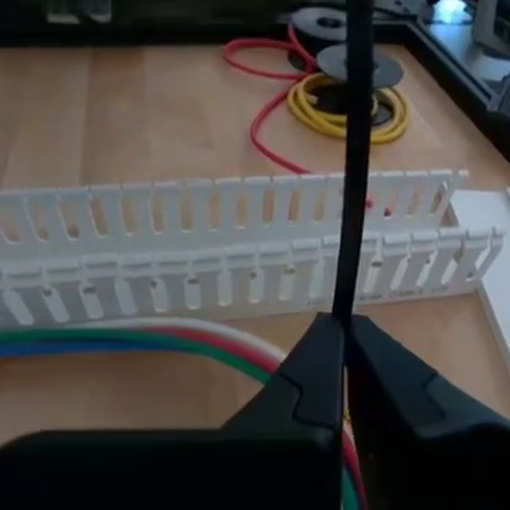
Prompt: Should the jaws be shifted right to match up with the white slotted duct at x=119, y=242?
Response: no

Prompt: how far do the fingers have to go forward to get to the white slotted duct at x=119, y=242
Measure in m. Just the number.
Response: 0.131

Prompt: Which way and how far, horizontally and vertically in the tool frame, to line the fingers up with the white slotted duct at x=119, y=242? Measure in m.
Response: left by 0.100 / down by 0.022

